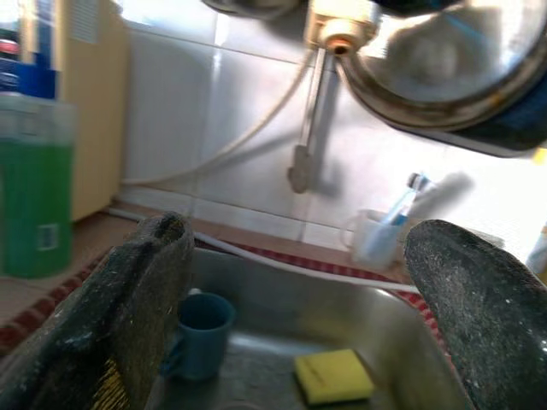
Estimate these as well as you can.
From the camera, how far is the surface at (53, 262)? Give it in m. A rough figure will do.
0.35

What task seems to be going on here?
Possibly washing up or clearing the sink

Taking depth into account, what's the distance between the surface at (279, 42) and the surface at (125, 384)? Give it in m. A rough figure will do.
0.53

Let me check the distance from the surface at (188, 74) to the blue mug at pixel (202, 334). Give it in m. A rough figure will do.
0.38

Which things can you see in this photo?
Sink, mug, sponge, bottle of liquid, toothbrush in a cup, hanging pans, hose

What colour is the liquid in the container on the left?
Green

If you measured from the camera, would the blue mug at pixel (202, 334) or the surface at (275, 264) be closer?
blue mug at pixel (202, 334)

